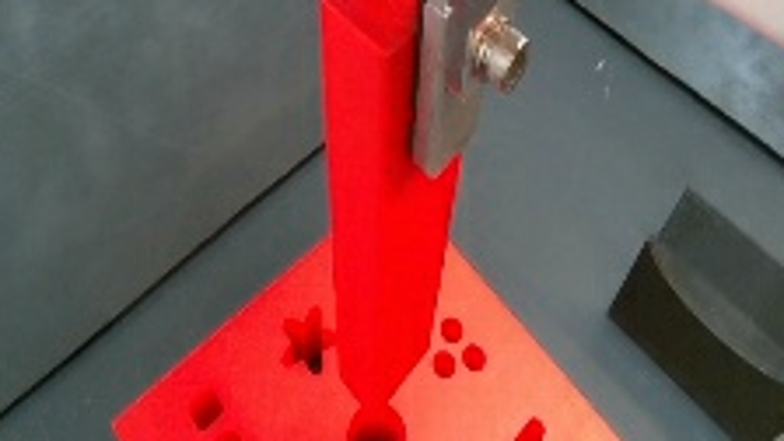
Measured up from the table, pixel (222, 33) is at 8.9 cm.
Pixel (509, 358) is 4.8 cm above the table.
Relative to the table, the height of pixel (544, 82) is 0.0 cm.
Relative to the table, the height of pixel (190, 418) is 4.7 cm.
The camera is 36.5 cm above the table.
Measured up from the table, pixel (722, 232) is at 3.2 cm.
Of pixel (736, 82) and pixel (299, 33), pixel (299, 33) is higher.
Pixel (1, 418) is 0.0 cm above the table.
